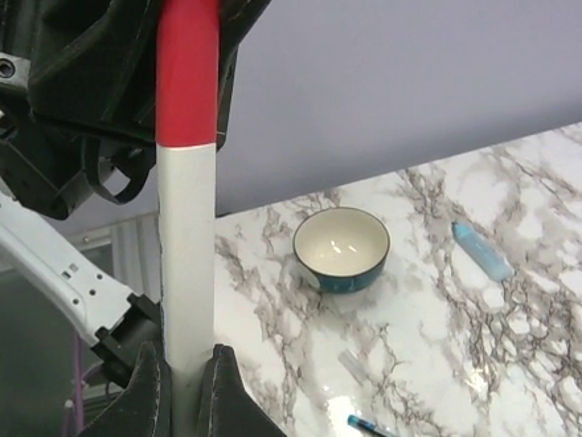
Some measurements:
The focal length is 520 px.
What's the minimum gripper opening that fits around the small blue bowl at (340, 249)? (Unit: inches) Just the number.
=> 4
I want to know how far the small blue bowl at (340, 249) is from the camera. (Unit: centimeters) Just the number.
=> 66
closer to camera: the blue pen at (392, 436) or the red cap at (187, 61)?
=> red cap
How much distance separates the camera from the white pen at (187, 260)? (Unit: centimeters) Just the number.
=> 11
